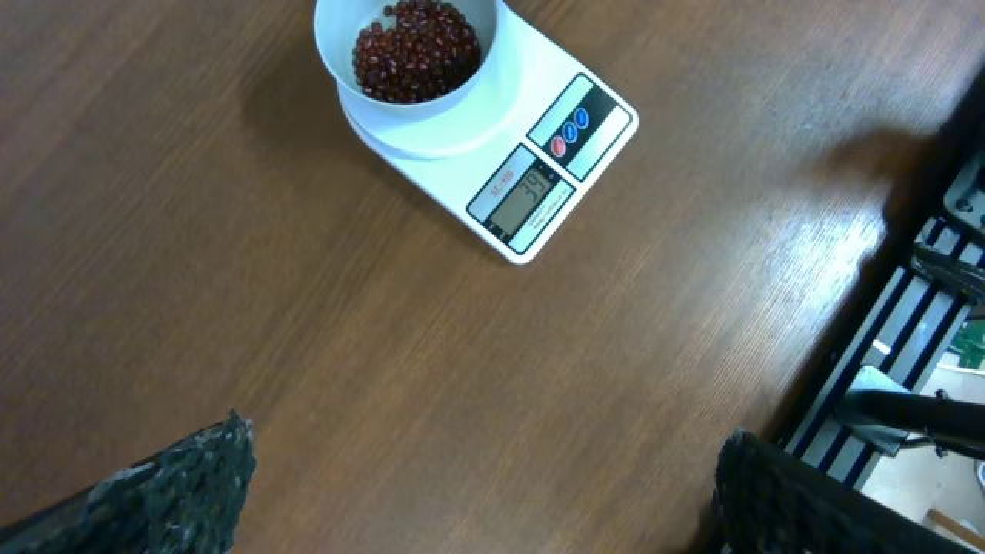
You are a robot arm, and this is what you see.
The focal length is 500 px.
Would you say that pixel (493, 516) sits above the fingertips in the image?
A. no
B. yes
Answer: A
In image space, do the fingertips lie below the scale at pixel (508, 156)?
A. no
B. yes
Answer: B
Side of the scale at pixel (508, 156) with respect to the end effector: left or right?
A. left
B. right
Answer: B
